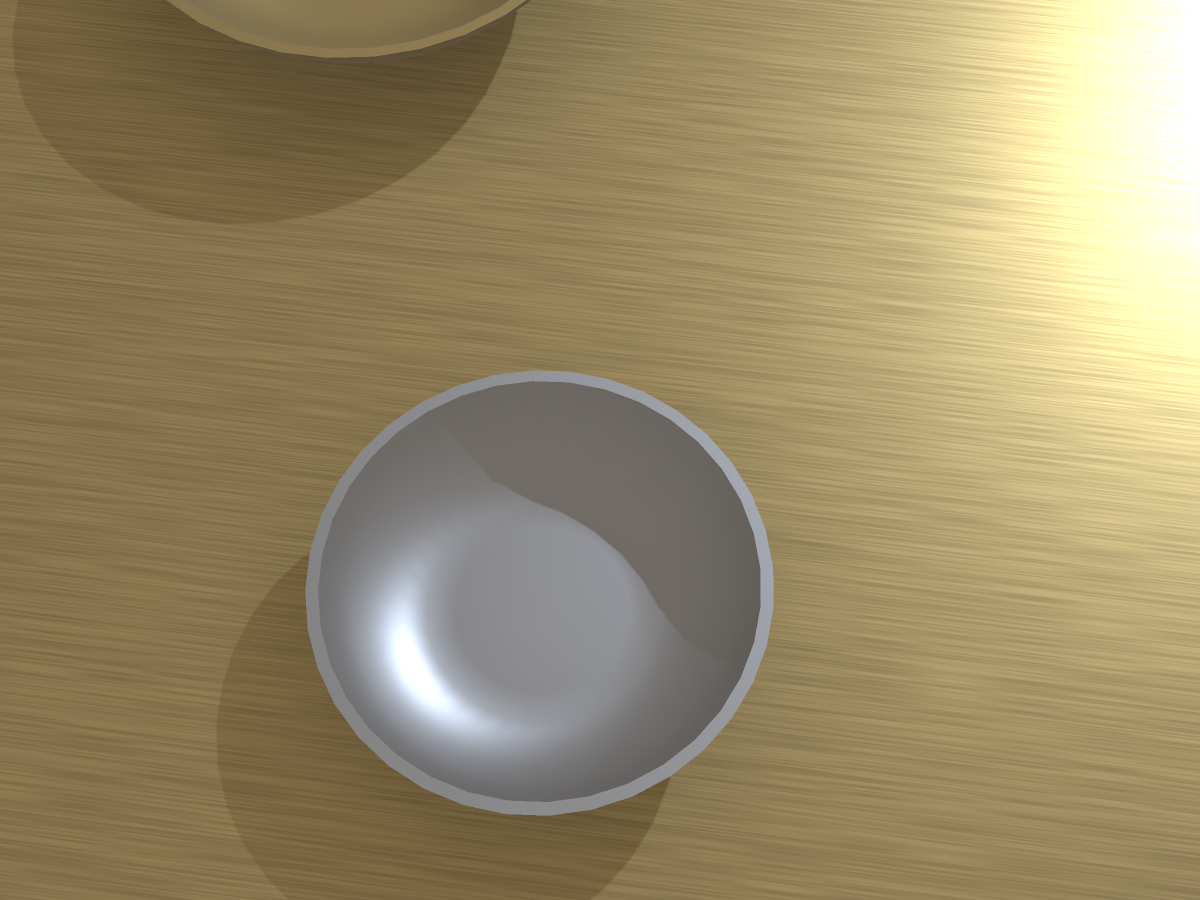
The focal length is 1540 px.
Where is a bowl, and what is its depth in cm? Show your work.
Position in the image: (539, 593)
Edge pixels: (378, 754), (701, 431)
Apparent span = √((701 - 378)² + (754 - 431)²) = 457 px
Actual span ≈ 10.9 cm
Depth = focal length · actual span / apparent span = 1540 · 10.9 / 457 = 36.7 cm
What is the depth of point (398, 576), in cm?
38.2
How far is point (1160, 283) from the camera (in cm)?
42.4
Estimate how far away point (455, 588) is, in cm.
38.4
